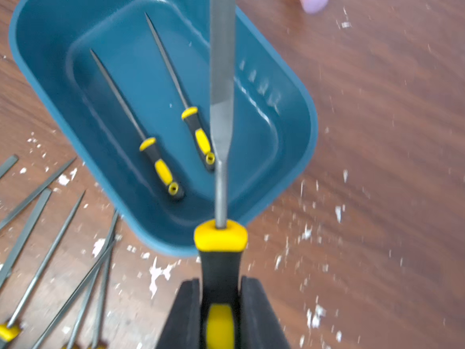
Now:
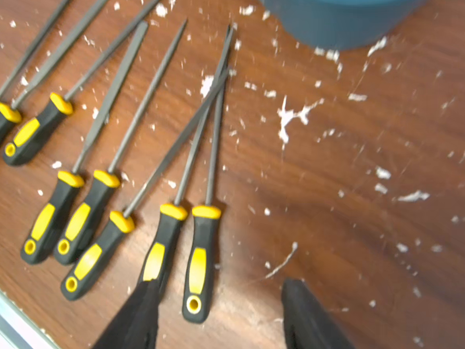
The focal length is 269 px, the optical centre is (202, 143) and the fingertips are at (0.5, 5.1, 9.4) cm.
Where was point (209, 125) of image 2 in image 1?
[98, 279]
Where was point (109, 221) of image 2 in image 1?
out of view
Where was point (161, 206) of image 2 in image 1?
out of view
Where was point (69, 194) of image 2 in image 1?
out of view
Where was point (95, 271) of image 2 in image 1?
out of view
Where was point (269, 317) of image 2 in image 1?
out of view
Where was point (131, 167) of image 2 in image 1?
[30, 314]
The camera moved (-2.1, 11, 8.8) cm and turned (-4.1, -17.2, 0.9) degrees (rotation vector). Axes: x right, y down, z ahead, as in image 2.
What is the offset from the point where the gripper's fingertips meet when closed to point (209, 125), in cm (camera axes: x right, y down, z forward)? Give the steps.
In image 1: (98, 279)
Lens distortion: small, but non-square pixels can throw off triangulation
Estimated depth: about 18.3 cm
Right of the camera = (x - centre x) * depth / focal length = (209 - 202) * 18.3 / 269 = 0.5 cm
Down from the camera = (y - centre y) * depth / focal length = (125 - 143) * 18.3 / 269 = -1.2 cm
From the fingertips = (right, down, depth) - fingertips = (0.5, -1.2, 18.3) - (0.5, 5.1, 9.4) = (0.0, -6.3, 8.9) cm
Would the fingertips close on that exact spot? no
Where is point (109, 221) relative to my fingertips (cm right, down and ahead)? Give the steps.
In image 1: out of view, so can't triangulate
Estimated depth: about 17.7 cm
Right of the camera: about -6.2 cm
Down from the camera: about 4.8 cm
From the fingertips = (right, down, depth) - fingertips = (-6.2, 4.8, 17.7) - (0.5, 5.1, 9.4) = (-6.7, -0.3, 8.3) cm
Would the fingertips close on that exact spot? no
